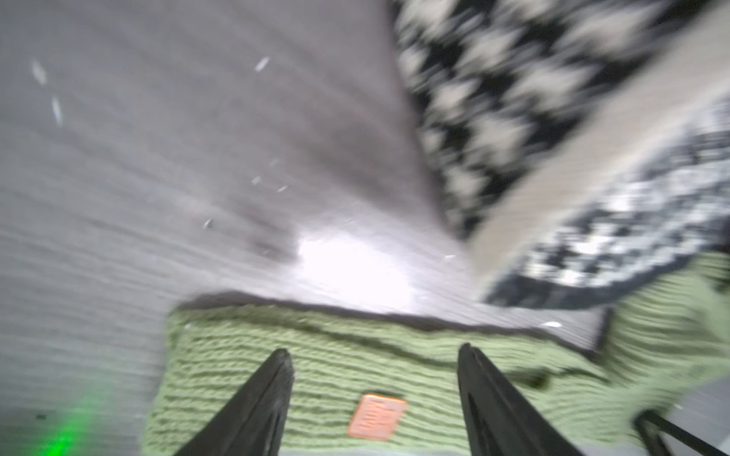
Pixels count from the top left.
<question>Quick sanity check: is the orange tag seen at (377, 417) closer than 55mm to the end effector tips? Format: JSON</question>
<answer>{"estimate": false}</answer>
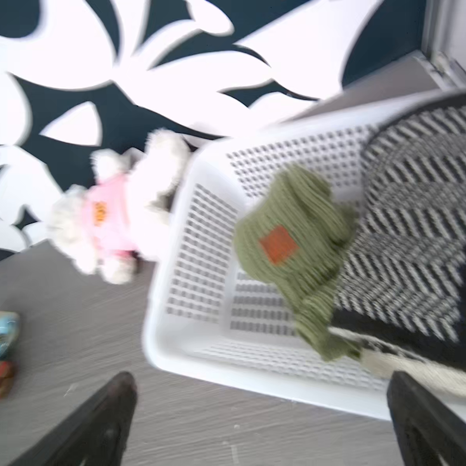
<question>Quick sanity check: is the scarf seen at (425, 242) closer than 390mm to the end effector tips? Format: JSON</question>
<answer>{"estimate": true}</answer>
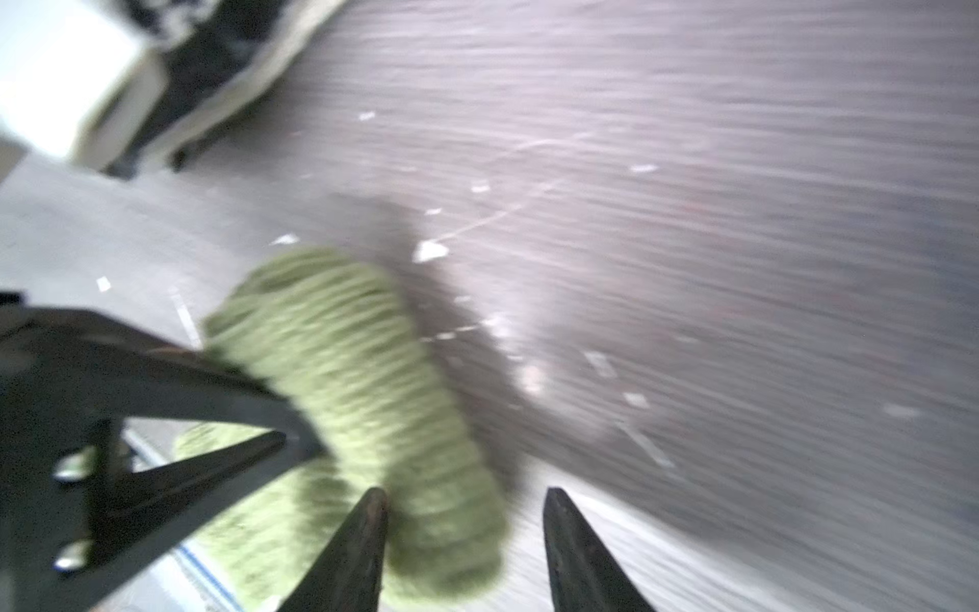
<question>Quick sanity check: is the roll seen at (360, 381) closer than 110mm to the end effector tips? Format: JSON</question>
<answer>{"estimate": true}</answer>
